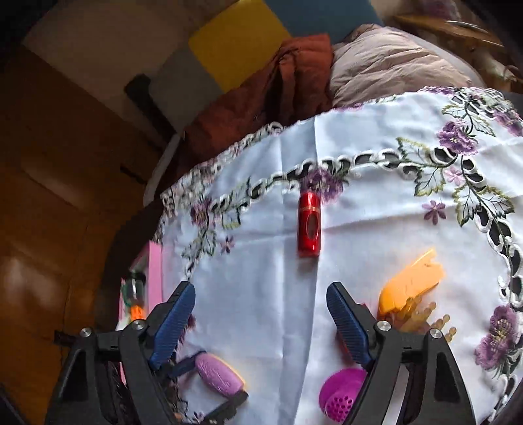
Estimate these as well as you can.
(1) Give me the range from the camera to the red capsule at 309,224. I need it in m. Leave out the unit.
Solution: 0.207
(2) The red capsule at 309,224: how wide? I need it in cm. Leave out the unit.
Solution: 2.5
